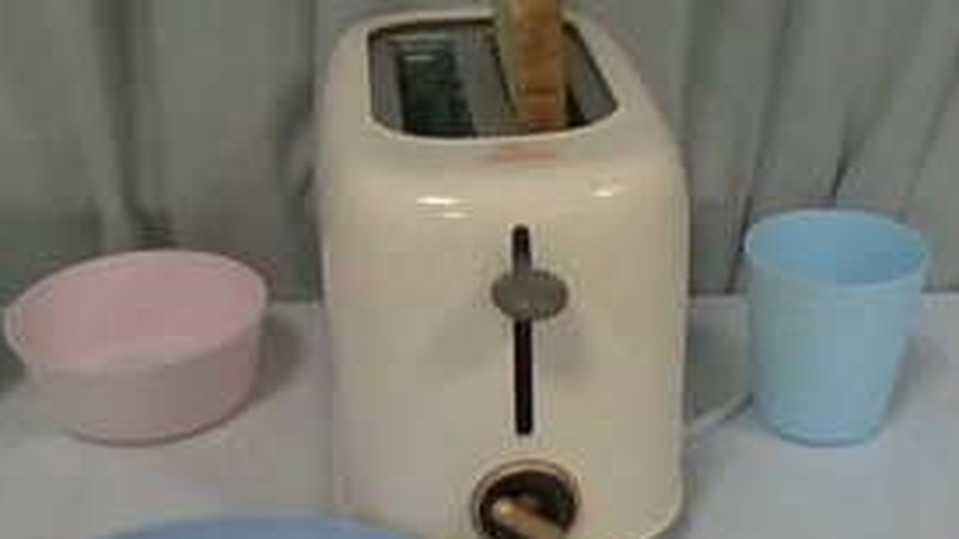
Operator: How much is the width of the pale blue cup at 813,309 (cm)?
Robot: 6.5 cm.
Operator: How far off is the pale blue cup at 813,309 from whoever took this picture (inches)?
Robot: 22.2 in.
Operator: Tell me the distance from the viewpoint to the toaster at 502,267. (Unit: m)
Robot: 0.454 m.
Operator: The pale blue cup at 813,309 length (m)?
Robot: 0.102 m.
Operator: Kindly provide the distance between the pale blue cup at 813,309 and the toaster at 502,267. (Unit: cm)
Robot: 17.1 cm.
